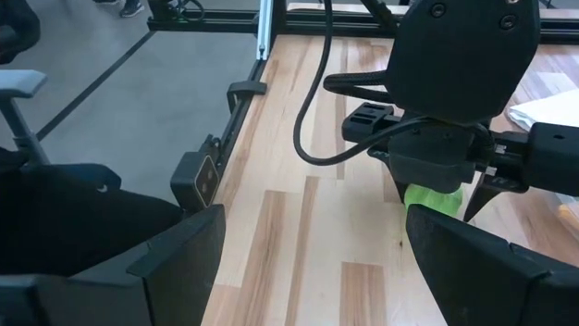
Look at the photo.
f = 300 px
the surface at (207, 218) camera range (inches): 3.6
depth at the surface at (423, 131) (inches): 8.1
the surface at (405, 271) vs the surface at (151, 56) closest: surface at (405, 271)
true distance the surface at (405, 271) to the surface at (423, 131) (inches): 5.3
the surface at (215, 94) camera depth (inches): 74.7
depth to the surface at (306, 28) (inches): 23.8
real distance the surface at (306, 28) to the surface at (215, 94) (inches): 54.9
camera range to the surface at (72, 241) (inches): 21.9
